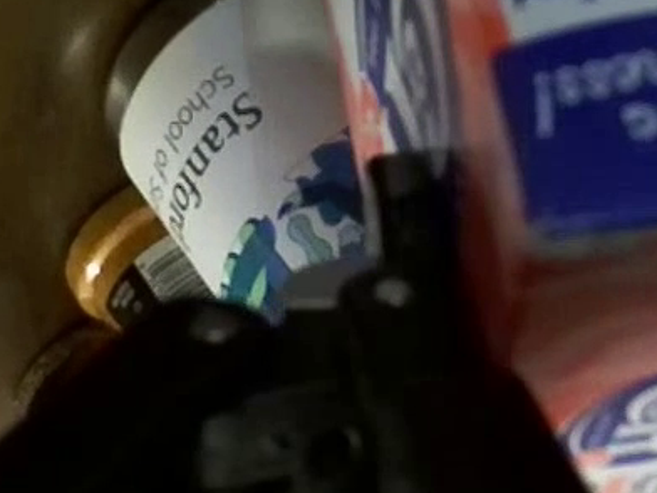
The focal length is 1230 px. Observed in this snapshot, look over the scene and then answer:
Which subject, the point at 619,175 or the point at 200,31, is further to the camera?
the point at 200,31

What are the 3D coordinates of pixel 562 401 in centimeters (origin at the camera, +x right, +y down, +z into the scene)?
(2.4, 1.6, 12.7)

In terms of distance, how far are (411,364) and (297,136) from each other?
0.16m

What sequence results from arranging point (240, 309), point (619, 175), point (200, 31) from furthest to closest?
point (200, 31)
point (240, 309)
point (619, 175)

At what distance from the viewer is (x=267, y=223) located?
271 millimetres

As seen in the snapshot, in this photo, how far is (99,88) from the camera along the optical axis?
0.32m

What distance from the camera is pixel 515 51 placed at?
4.23 inches

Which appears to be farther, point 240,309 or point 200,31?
point 200,31

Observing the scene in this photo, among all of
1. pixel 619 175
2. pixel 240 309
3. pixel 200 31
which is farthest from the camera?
pixel 200 31

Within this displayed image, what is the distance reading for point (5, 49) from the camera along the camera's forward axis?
286 millimetres

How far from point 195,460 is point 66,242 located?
24.8 centimetres

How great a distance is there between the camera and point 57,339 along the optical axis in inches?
15.27

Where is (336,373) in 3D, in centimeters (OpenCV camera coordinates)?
(0.1, 1.2, 12.0)

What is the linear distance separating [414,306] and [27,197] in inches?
8.72

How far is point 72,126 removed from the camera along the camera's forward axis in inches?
12.57

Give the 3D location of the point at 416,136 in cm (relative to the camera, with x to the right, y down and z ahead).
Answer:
(1.1, -1.3, 14.7)

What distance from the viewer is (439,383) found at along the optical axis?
0.346 feet

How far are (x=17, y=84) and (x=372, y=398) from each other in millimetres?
213

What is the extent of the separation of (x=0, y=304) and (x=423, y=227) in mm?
245

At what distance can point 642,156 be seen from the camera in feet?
0.33

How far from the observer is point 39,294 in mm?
367
